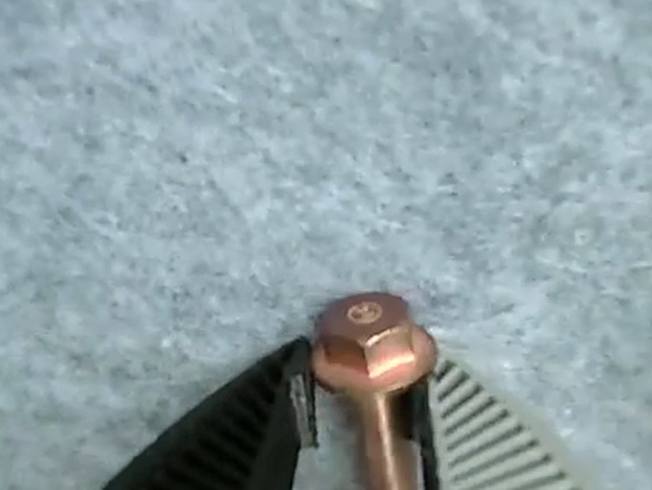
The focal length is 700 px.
what depth is pixel (379,74) at -> 0.103 m
what depth is pixel (147,209) at -> 0.115 m
what depth is the copper bolt at (385,445) at -> 0.119 m
what depth is pixel (354,57) at -> 0.103 m
